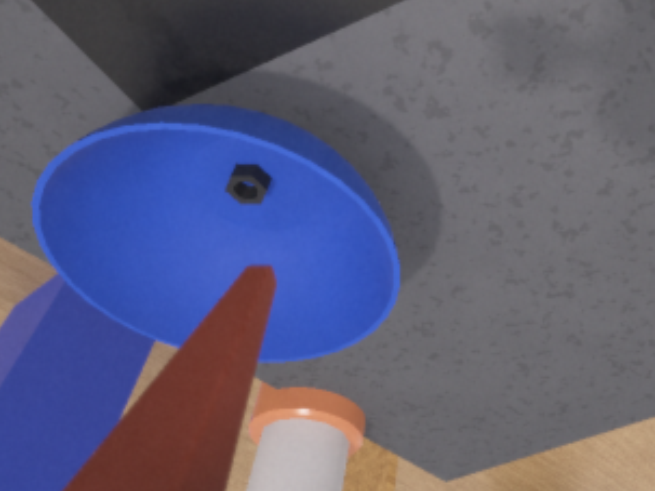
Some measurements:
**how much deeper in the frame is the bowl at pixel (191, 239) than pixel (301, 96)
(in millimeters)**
73

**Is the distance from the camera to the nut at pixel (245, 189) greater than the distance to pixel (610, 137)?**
yes

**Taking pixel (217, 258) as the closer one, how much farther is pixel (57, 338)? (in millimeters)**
1519

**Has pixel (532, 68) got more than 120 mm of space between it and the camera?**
yes

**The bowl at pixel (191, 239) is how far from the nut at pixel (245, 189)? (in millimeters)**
51

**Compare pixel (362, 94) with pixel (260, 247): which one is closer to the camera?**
pixel (362, 94)

